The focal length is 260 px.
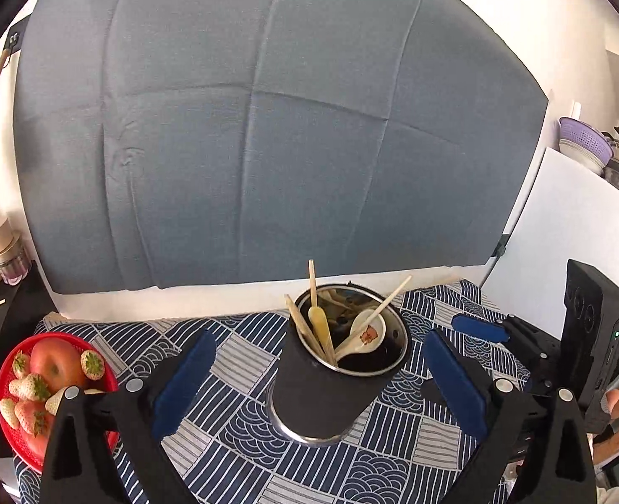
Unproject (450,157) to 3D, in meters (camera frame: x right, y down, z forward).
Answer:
(0.274, -0.188, 0.428)

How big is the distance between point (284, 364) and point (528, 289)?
865 mm

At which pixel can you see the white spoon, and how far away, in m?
(363, 331), 0.247 m

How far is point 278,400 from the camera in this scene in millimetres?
243

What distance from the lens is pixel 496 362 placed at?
383mm

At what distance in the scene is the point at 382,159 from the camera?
38.6 centimetres

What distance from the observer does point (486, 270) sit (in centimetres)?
76.8

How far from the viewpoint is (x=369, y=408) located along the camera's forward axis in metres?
0.29

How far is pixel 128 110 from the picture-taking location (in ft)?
0.73

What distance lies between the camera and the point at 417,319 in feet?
1.49

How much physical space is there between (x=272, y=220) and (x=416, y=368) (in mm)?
326

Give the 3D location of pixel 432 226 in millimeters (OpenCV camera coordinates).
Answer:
(270, -57, 524)

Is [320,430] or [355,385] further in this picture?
[320,430]

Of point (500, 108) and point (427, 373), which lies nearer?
point (427, 373)

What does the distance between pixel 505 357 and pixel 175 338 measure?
618mm

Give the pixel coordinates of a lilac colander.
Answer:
[583, 138]

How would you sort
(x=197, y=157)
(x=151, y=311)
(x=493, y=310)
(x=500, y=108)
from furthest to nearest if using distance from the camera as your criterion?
(x=493, y=310) > (x=500, y=108) > (x=151, y=311) > (x=197, y=157)

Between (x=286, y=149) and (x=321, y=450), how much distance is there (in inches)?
14.98

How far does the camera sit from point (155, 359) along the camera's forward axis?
0.917 ft
